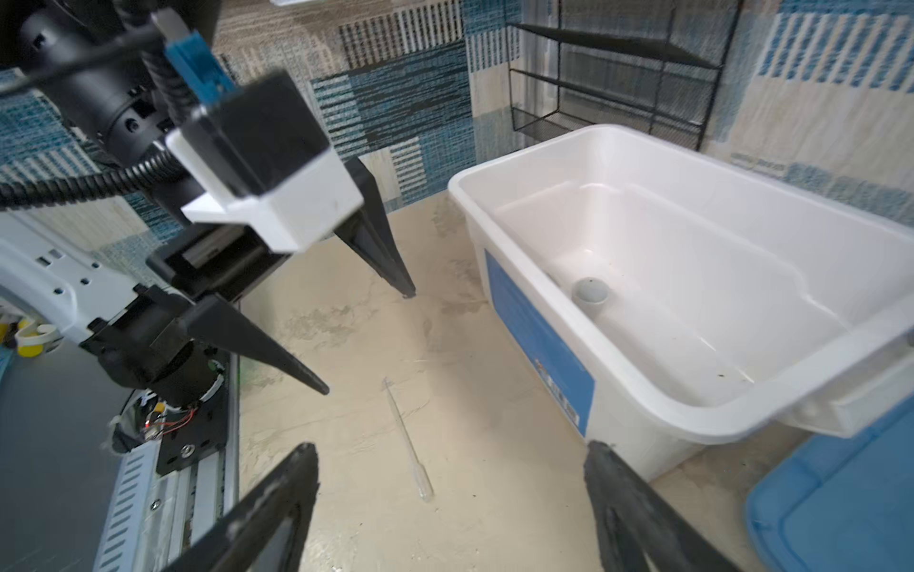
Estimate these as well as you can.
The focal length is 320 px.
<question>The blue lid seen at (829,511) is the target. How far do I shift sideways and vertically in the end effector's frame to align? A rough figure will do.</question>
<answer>Move 12 in right and 7 in down.</answer>
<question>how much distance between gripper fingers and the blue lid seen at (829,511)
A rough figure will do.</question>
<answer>My estimate: 14 in.</answer>
